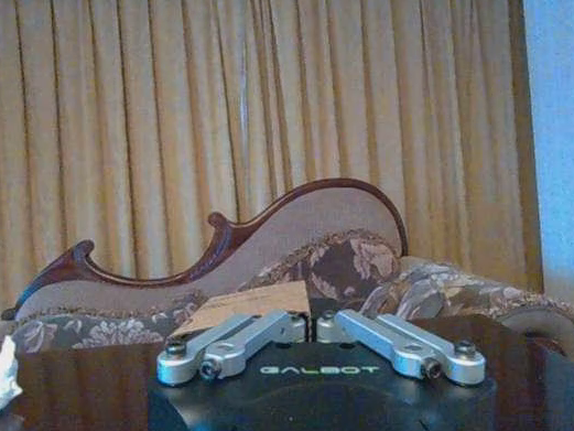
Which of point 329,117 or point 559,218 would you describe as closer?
point 559,218

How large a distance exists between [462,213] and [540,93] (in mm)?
757

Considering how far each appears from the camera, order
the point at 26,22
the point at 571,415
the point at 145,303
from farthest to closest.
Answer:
the point at 26,22
the point at 145,303
the point at 571,415

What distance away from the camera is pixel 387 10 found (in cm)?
241.1

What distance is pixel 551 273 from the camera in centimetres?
203.4

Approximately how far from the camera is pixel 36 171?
2.276 metres

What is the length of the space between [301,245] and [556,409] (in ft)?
4.537

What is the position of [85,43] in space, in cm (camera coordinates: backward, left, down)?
(-227.2, 108.1, -92.4)

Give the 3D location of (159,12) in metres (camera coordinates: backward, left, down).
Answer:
(-2.297, 0.692, -1.101)

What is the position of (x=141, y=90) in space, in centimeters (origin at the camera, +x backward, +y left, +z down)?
(-229.6, 78.1, -67.1)

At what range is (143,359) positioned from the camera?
0.581 meters

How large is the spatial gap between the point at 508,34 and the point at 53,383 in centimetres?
281.2

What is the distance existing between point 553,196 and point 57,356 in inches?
81.81

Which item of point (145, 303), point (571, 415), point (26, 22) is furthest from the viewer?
point (26, 22)

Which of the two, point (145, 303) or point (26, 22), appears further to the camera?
point (26, 22)

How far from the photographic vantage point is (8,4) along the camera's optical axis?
2.237 metres

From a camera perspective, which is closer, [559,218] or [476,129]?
[559,218]

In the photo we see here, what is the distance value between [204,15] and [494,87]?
1698 millimetres

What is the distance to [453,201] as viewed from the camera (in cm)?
248.6

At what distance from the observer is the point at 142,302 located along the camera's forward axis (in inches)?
67.82

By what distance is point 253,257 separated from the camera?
180.6 cm

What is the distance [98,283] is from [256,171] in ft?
3.194

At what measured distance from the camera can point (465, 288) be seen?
1.234 metres
